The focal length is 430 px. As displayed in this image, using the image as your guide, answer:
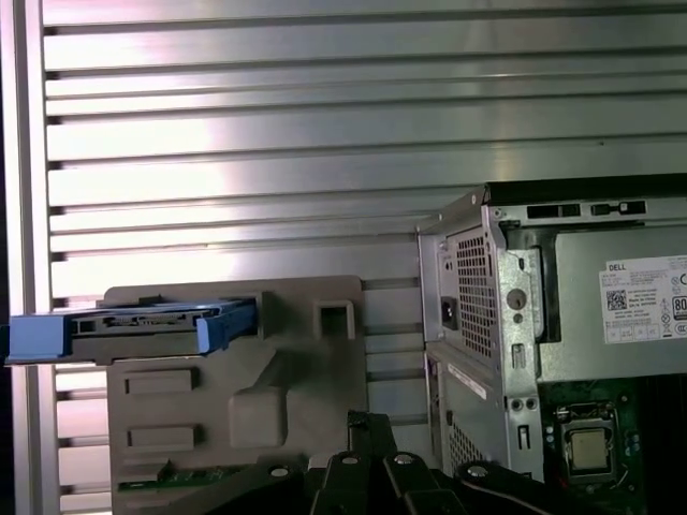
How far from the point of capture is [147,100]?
371 mm

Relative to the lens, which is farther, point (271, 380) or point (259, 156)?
point (259, 156)

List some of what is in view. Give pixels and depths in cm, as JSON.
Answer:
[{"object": "disk", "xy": [141, 323], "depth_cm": 21.2}, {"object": "fixture", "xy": [280, 398], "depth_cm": 22.4}]

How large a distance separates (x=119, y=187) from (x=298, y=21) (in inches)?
8.50

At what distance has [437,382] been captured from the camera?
1.056 ft

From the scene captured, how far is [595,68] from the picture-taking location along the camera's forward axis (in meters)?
0.385

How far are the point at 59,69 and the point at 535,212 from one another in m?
0.408

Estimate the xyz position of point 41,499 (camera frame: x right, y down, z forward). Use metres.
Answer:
(-0.257, 0.201, 0.357)

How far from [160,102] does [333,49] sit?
0.525 ft

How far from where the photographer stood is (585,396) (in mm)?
354

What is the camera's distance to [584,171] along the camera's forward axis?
0.381m

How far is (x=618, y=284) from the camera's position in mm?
216

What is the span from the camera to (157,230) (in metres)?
0.367

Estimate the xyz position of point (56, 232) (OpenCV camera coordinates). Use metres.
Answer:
(-0.250, -0.027, 0.365)

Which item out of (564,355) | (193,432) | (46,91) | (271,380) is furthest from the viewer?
(46,91)

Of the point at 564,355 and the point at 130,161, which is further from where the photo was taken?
the point at 130,161

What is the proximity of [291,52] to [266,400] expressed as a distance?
302mm

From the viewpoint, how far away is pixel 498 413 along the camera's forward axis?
0.672ft
